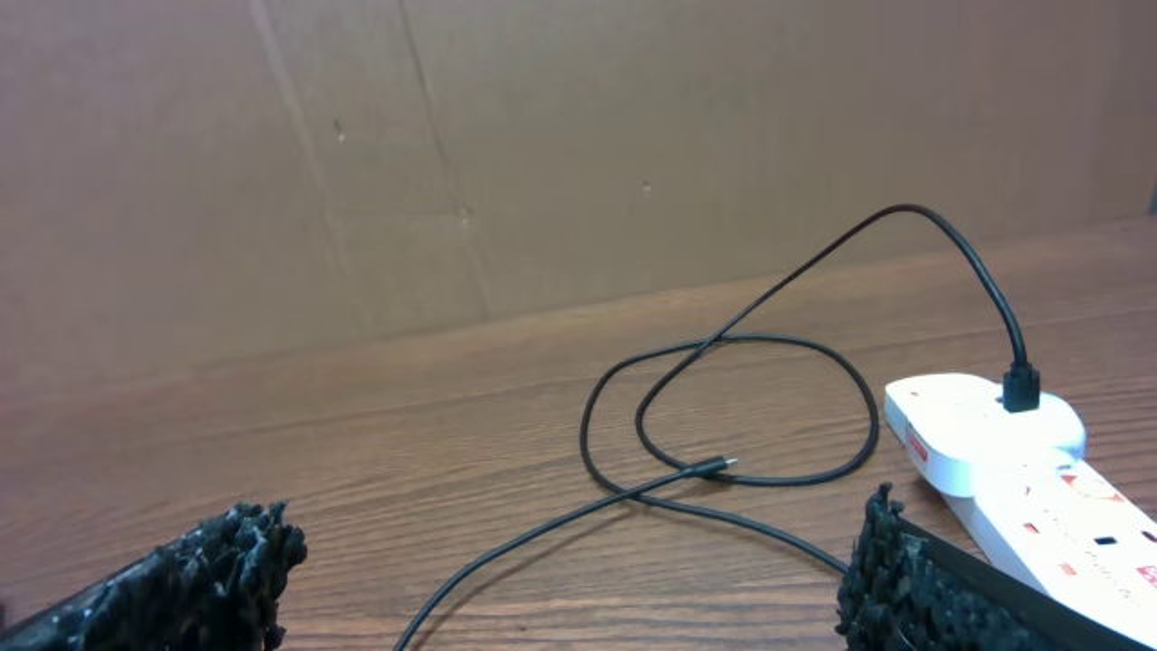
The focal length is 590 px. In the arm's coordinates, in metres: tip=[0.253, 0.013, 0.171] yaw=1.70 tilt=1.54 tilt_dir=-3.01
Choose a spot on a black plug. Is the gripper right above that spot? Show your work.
Black plug: pixel (1022, 378)
Going straight down, the gripper lands: below the image
Gap right in the image ≈ 0.192 m
Gap up in the image ≈ 0.164 m
Image right, in the arm's axes = (cos(yaw), sin(yaw)) = (cos(1.70), sin(1.70)) = (-0.129, 0.992)
Image up, in the arm's axes = (-sin(yaw), cos(yaw)) = (-0.992, -0.129)
Move = gap right · image right + gap up · image up = 0.192 · (-0.129, 0.992) + 0.164 · (-0.992, -0.129) = (-0.187, 0.169) m
Goal = tip + move = (0.253, 0.013) + (-0.187, 0.169) = (0.066, 0.182) m
Distance to move = √((-0.187)² + 0.169²) = 0.252 m
Lined up (within 0.02 m)? 0.252 ≥ 0.02, so no
